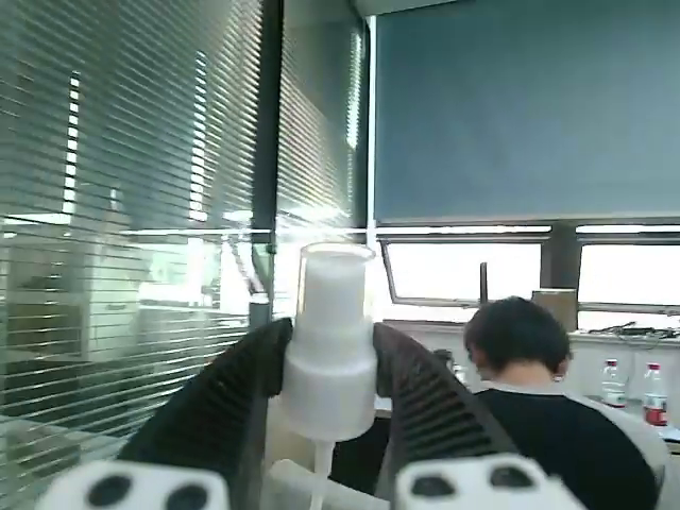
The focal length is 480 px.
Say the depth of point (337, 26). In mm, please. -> 1719 millimetres
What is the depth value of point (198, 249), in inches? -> 43.9 inches
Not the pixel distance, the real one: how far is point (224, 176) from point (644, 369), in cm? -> 156.6 centimetres
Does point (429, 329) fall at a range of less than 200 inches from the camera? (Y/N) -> Y
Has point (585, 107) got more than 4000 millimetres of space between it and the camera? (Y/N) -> N
